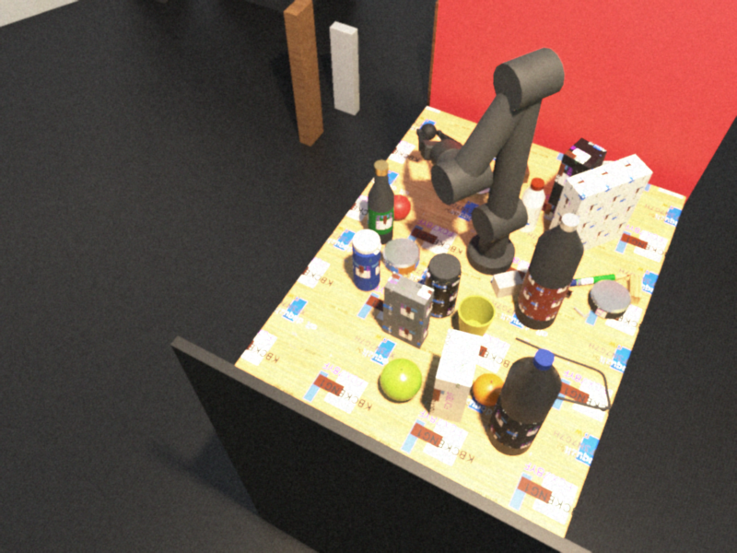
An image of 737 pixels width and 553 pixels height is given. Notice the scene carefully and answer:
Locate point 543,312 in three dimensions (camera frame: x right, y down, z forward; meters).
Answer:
(0.358, 0.074, 1.326)

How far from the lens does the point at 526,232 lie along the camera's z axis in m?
1.54

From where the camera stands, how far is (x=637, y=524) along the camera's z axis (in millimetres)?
1965

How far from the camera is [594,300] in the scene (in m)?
1.39

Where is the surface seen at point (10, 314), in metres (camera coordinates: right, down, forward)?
(-1.326, 0.142, 2.412)

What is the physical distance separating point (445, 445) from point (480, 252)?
1.466ft

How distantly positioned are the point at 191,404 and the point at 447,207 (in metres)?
1.17

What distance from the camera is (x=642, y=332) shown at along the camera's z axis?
235.0cm

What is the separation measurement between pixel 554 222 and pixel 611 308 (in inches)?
8.85

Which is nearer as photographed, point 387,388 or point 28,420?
point 387,388

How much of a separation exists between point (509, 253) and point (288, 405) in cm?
66.2

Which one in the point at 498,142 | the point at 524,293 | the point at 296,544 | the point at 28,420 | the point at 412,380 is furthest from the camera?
the point at 28,420

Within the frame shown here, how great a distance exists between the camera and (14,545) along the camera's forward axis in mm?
1945

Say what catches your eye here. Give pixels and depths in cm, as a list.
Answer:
- can (609,300): 138.5 cm
- jar (443,283): 129.4 cm
- bottle (381,204): 140.3 cm

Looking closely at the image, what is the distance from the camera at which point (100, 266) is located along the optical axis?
2.54 meters

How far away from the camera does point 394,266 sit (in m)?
1.45

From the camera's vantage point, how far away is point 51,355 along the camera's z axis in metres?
2.31

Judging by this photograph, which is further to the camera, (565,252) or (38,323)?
(38,323)
